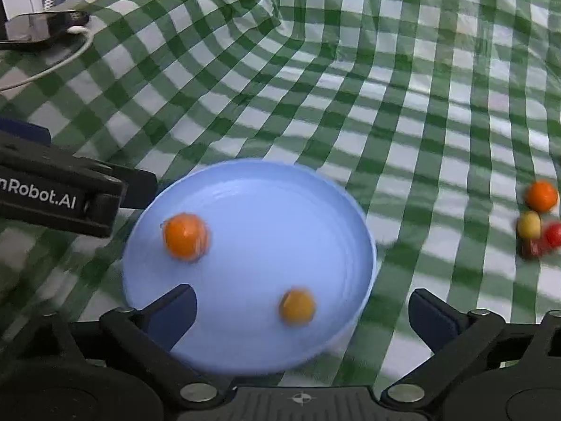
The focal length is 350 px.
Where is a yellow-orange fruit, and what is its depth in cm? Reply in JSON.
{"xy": [297, 307], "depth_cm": 23.8}
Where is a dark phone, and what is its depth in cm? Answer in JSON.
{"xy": [40, 27], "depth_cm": 26.3}
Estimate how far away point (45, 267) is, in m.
0.231
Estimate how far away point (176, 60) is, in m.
0.400
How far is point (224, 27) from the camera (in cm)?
46.5
